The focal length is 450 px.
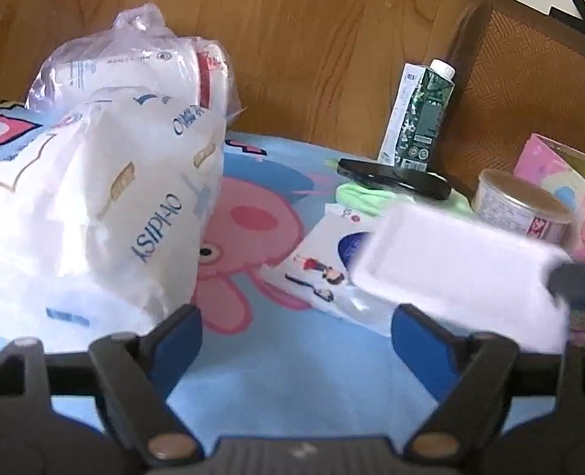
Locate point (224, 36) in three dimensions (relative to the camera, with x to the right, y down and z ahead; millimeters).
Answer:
(-75, -217, 444)

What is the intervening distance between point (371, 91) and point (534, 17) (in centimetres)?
23.8

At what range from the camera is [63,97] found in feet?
1.033

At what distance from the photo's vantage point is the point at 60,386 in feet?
0.275

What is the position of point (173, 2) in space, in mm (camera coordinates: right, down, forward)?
(-129, -249, 417)

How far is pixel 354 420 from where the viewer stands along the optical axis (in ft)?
0.540

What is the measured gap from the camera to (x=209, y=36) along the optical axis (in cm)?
44.2

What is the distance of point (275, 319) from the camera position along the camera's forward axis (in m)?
0.206

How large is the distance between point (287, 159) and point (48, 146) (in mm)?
274

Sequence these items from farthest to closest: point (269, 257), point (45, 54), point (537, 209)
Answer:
point (45, 54)
point (537, 209)
point (269, 257)

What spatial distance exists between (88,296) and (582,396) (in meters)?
0.138

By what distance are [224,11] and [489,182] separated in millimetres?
323

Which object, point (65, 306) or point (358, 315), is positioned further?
point (358, 315)

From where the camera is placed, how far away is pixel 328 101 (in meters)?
0.496

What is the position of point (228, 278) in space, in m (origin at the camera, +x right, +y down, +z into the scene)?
(-0.032, 0.021, 0.224)

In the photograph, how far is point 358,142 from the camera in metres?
0.523

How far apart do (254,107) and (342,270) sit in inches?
12.18

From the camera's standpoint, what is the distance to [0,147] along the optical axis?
277 mm

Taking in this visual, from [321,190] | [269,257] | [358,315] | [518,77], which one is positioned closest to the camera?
[358,315]

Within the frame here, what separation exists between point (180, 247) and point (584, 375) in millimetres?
146

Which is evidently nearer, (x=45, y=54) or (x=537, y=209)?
(x=537, y=209)

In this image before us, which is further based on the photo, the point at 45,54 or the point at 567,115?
the point at 567,115

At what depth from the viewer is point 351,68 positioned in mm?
480
